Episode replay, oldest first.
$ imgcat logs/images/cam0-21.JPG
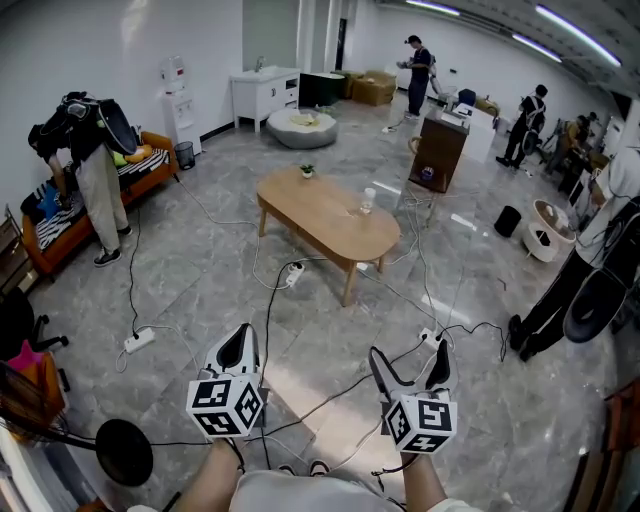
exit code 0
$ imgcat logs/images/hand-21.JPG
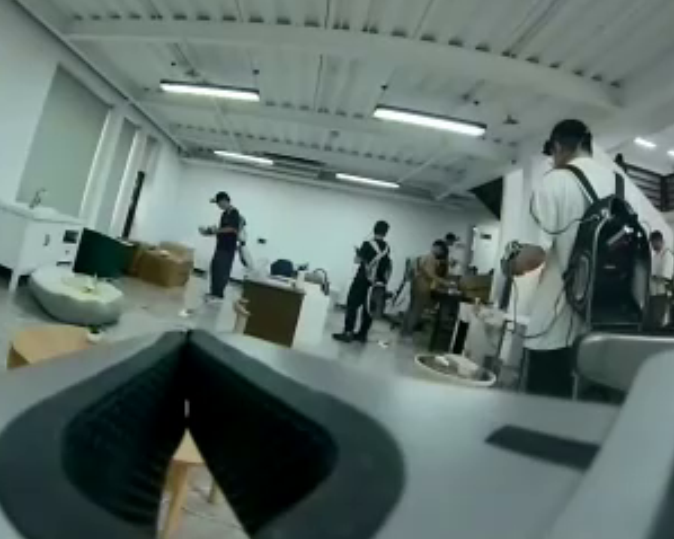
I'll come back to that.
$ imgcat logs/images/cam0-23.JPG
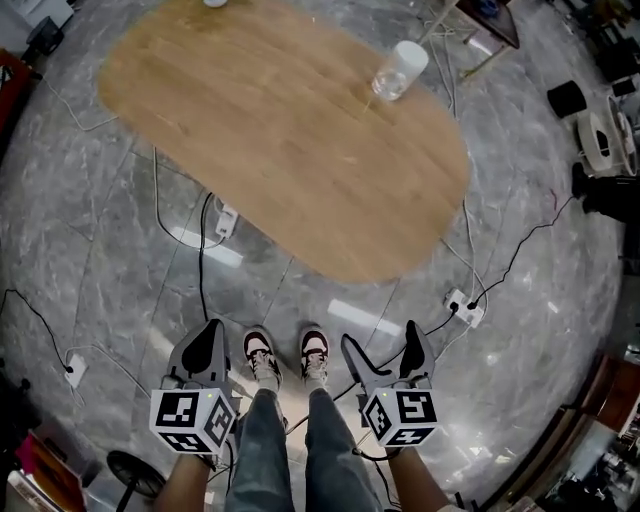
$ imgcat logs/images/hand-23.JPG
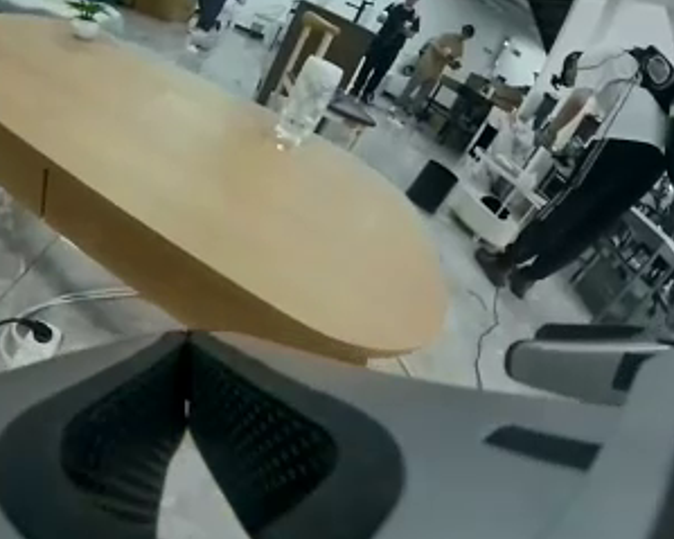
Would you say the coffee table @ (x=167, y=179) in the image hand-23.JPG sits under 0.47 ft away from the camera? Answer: nope
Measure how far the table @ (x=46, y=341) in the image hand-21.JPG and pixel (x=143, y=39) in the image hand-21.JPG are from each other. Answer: approx. 8.8 ft
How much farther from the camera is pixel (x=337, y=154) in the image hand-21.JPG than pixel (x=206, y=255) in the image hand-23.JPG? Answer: 17.2 ft
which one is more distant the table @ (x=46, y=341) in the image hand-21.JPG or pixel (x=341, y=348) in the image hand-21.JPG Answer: pixel (x=341, y=348) in the image hand-21.JPG
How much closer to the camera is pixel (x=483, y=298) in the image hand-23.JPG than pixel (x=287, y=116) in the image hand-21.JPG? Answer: 8.1 ft
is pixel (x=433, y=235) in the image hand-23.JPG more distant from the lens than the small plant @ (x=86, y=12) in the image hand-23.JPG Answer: yep
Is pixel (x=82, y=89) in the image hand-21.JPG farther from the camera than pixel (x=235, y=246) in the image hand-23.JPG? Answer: yep
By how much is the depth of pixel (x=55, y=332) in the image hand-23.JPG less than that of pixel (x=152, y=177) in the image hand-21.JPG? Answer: 13.7 ft
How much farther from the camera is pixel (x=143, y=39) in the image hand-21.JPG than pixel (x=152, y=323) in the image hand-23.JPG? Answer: 4.9 ft
